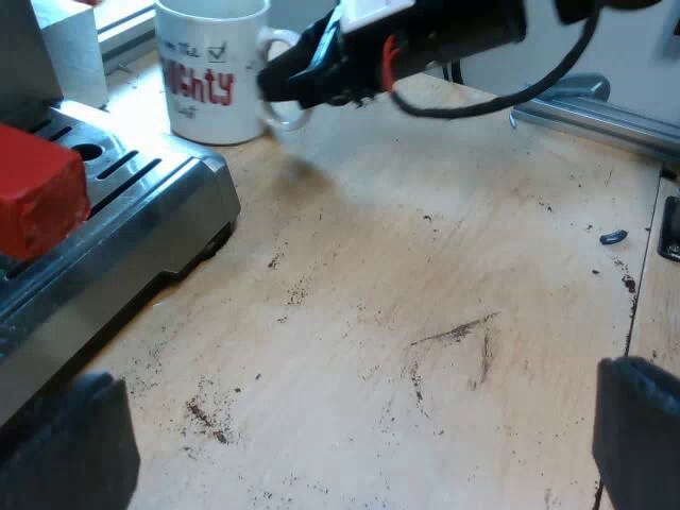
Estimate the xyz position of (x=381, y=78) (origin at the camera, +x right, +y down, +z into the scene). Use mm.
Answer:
(19, -112, 374)

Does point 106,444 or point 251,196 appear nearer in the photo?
point 106,444

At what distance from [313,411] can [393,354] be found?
2.36 inches

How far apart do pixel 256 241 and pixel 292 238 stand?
0.024m

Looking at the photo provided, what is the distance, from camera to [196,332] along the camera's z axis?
0.352 m

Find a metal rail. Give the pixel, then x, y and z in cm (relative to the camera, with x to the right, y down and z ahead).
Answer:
(595, 117), at (21.5, -13.4, 56.5)

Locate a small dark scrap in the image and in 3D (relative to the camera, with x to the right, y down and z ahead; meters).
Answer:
(612,237), at (0.186, -0.024, 0.458)

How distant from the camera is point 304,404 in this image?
12.74 inches

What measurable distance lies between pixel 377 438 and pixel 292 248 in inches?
5.82

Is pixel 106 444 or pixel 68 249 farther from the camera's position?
pixel 68 249

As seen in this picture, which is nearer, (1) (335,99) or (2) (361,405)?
(2) (361,405)

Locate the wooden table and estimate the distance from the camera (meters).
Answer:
(426, 320), 0.378 meters

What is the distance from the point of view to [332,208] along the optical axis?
451 millimetres

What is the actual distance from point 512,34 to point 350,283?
166 mm

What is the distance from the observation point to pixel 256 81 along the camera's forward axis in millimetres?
475

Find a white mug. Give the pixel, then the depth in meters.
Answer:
[213,69], 0.448 meters

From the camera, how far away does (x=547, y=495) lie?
11.87 inches

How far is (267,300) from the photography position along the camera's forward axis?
1.235ft

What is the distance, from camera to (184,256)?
36.7 cm

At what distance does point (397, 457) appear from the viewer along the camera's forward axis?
307 mm

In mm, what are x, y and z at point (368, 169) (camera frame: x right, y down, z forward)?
(15, -78, 494)
